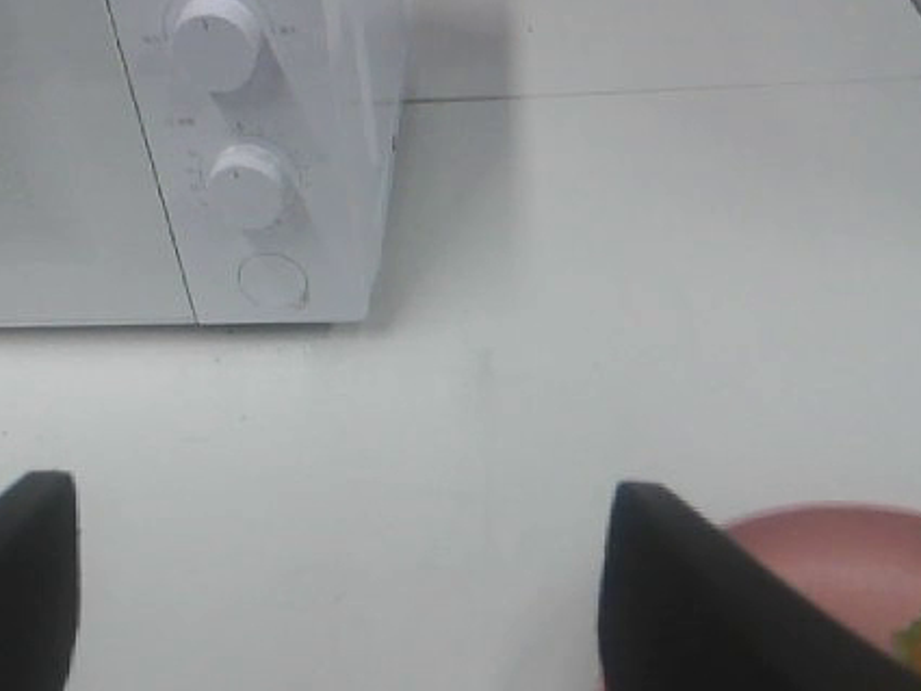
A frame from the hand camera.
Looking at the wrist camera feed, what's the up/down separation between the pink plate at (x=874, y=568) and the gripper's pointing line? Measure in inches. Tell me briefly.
7 inches down in the wrist view.

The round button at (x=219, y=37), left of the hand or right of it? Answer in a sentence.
It's left for the round button at (x=219, y=37).

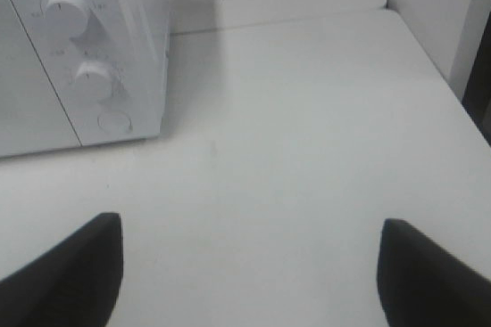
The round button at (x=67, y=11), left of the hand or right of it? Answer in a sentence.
It's left for the round button at (x=67, y=11).

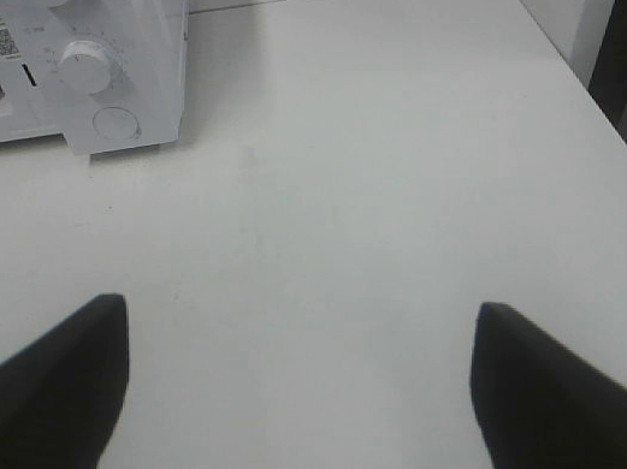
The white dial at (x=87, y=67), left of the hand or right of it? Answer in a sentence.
It's left for the white dial at (x=87, y=67).

